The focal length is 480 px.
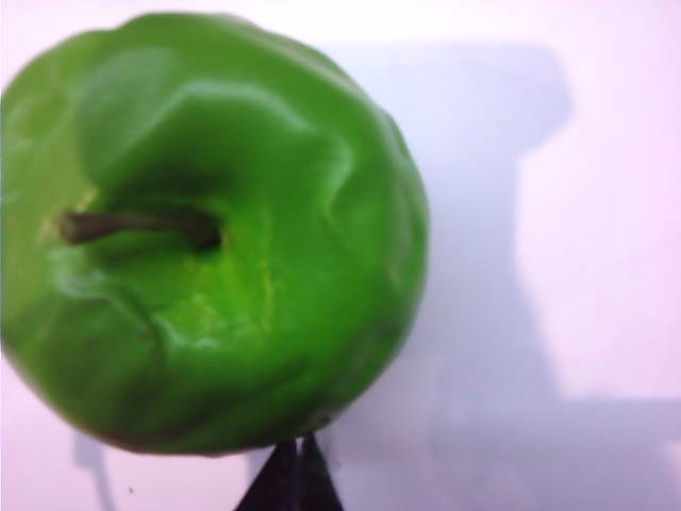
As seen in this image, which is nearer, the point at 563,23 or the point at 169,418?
the point at 169,418

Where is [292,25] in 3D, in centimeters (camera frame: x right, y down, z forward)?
(-1.4, -6.0, 12.8)

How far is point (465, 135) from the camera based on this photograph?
0.13 meters

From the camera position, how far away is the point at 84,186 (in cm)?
6.2

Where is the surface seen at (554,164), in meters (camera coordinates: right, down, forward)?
(0.057, -0.025, 0.134)

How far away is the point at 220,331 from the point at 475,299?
0.298ft

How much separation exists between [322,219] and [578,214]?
0.318ft

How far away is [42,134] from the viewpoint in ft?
0.21

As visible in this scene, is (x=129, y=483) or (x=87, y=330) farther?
(x=129, y=483)

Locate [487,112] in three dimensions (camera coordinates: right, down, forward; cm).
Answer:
(3.8, -3.8, 13.2)

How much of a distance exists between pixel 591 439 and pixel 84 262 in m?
0.14

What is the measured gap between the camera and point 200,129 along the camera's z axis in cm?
6.2

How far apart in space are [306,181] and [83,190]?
28 mm

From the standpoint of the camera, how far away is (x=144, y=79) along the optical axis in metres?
0.06

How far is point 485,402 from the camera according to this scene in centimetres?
14.1

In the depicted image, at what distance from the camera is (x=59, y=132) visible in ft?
0.21

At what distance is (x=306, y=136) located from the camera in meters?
0.07

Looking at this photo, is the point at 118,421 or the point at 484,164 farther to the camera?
the point at 484,164

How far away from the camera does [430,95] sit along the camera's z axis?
0.430ft

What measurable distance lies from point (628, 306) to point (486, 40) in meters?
0.08

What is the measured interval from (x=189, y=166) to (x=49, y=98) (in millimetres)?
21
